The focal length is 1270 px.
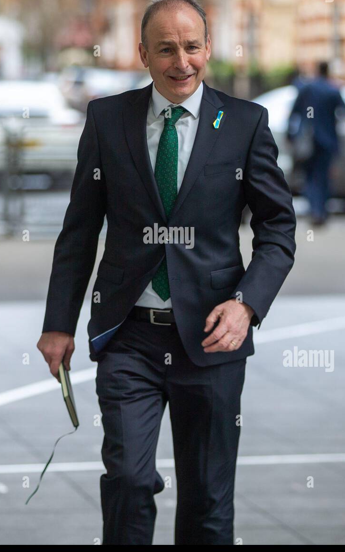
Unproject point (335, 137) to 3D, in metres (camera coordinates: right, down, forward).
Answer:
(1.95, -1.65, 15.19)

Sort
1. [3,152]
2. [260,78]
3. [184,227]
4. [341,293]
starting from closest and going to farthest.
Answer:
1. [184,227]
2. [341,293]
3. [3,152]
4. [260,78]

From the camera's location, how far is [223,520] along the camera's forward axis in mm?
3831

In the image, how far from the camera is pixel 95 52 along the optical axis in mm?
8681

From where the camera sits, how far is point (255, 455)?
20.2 feet

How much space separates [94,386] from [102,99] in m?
3.90

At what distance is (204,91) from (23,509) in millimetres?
2300

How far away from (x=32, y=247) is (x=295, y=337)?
5658 millimetres

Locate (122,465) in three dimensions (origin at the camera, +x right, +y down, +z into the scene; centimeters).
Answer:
(-15, 54, 367)

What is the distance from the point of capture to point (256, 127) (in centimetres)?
375

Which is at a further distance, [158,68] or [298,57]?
[298,57]

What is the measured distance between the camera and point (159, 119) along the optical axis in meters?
3.81

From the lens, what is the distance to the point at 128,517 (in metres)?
3.68

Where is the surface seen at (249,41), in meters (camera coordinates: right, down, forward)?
(2.98, -9.10, 49.36)

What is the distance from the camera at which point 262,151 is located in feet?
12.3

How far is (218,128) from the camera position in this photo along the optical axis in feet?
12.3

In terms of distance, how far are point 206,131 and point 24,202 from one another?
1127 centimetres

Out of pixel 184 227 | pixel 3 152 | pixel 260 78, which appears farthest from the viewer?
pixel 260 78

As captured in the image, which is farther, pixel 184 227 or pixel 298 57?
pixel 298 57

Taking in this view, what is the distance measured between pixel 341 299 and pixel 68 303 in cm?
700

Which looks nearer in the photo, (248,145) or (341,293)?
(248,145)

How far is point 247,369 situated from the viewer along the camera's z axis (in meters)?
7.98

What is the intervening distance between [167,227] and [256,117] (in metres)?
0.43
